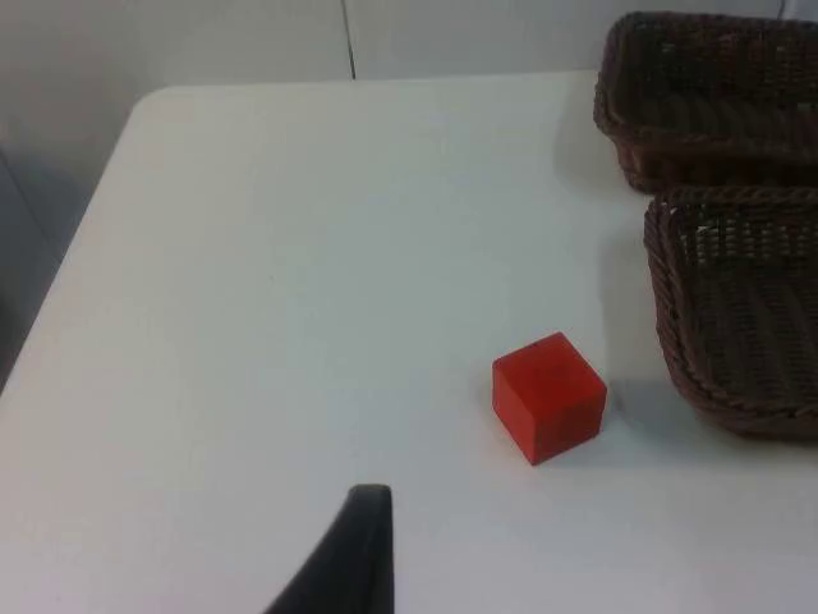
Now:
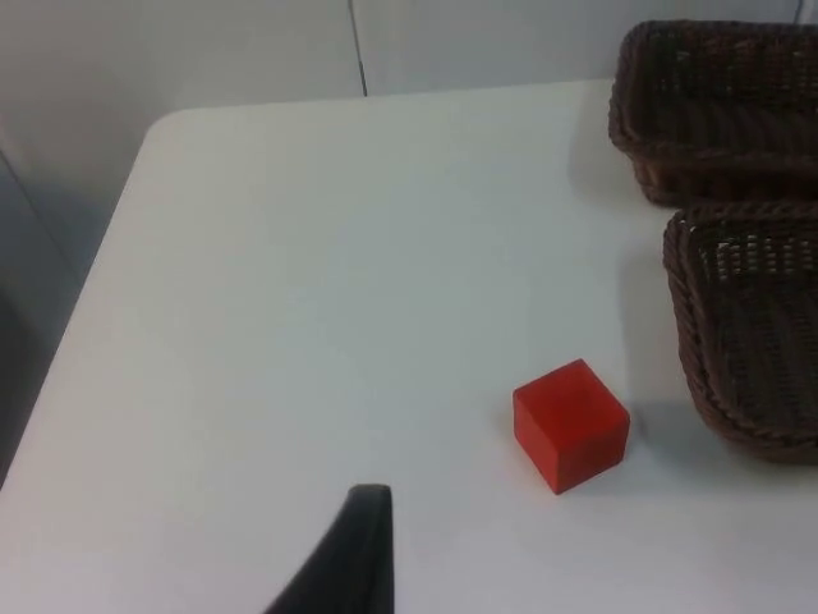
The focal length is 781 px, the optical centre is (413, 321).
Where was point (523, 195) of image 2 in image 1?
[508, 178]
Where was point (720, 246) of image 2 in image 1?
[699, 229]
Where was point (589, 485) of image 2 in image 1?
[566, 457]
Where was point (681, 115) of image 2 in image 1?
[665, 106]
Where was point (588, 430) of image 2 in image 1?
[566, 400]
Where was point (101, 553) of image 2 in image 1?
[75, 514]
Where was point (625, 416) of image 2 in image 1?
[602, 388]
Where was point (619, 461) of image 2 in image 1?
[595, 433]
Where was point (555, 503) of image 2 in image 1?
[532, 474]
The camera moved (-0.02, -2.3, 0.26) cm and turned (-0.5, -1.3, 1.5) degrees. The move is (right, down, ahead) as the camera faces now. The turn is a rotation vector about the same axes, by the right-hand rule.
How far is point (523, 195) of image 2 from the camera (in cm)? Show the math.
In image 1: (508, 178)
Lens distortion: small
With the camera's turn undone = (508, 178) rotated by (0.5, 1.3, -1.5) degrees = (522, 168)
Parallax in y = 168 - 195 = -27 px
Pixels from centre = 168 - 321 = -153 px
Depth = (focal length * move down - pixels from centre * move ahead) / parallax = (781 * (-2.3) - (-153) * 0.26) / (-27) = (-1796.3 - (-39.78)) / (-27) = -1756.52 / (-27) = 65.1 cm
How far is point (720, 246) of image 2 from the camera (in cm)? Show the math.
In image 1: (699, 229)
Lens distortion: small
With the camera's turn undone = (699, 229) rotated by (0.5, 1.3, -1.5) degrees = (717, 213)
Parallax in y = 213 - 246 = -33 px
Pixels from centre = 213 - 321 = -108 px
Depth = (focal length * move down - pixels from centre * move ahead) / parallax = (781 * (-2.3) - (-108) * 0.26) / (-33) = (-1796.3 - (-28.08)) / (-33) = -1768.22 / (-33) = 53.6 cm
